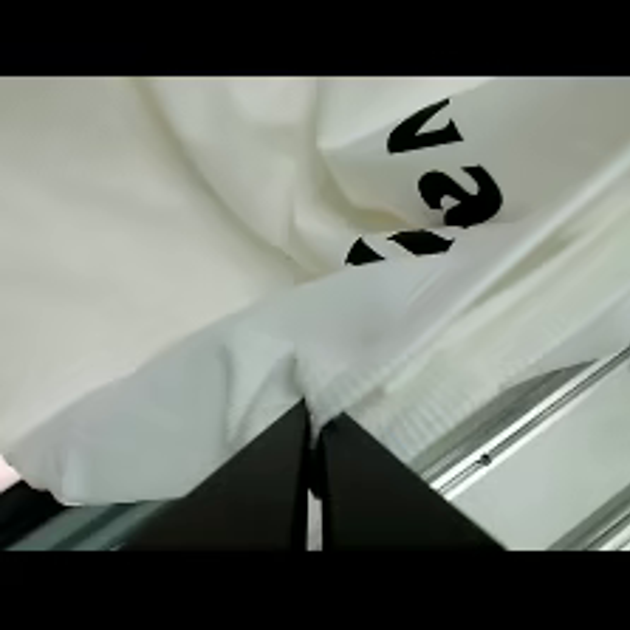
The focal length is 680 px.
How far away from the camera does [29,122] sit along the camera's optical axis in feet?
1.141

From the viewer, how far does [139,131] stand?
0.364 metres

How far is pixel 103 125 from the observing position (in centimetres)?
35.8

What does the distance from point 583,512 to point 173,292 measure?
32.3cm

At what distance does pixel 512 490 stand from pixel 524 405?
0.192 ft

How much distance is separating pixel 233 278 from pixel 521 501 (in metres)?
0.248

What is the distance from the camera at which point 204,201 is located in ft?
1.242

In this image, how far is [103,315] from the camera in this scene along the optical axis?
370 mm

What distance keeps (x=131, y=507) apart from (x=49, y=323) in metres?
0.117

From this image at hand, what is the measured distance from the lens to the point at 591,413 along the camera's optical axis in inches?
18.25

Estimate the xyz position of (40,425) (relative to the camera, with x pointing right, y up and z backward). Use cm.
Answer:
(-15.0, -6.1, -36.7)

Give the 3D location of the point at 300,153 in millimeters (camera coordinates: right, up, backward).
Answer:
(-8, 89, -378)

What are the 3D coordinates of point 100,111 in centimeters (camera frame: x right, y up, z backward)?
(-11.3, 10.8, -35.7)

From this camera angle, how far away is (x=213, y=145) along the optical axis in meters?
0.368

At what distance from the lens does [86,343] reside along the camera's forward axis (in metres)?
0.369

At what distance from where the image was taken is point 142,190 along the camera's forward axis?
0.369 m

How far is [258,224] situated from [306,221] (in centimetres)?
2.7

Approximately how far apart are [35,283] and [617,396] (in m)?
0.379
